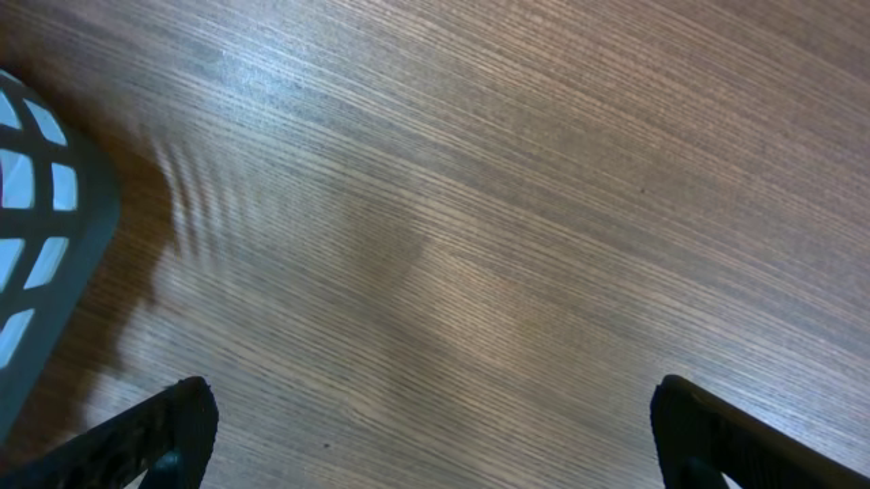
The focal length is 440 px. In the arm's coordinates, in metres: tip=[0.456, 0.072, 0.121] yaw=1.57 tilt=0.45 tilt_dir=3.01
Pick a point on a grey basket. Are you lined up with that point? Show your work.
Grey basket: at (59, 185)
Where the gripper would land: (417, 309)
Error right in the picture ≈ -0.136 m
Error up in the picture ≈ 0.054 m
Picture right, in the arm's axes = (cos(yaw), sin(yaw)) = (cos(1.57), sin(1.57)) = (0.001, 1.000)
Picture up, in the arm's axes = (-sin(yaw), cos(yaw)) = (-1.000, 0.001)
Move = error right · picture right + error up · picture up = -0.136 · (0.001, 1.000) + 0.054 · (-1.000, 0.001) = (-0.054, -0.136) m
Goal = tip + move = (0.456, 0.072) + (-0.054, -0.136) = (0.402, -0.064) m
Length of the move = √((-0.054)² + (-0.136)²) = 0.146 m
Lined up (within 0.02 m)? 0.146 ≥ 0.02, so no
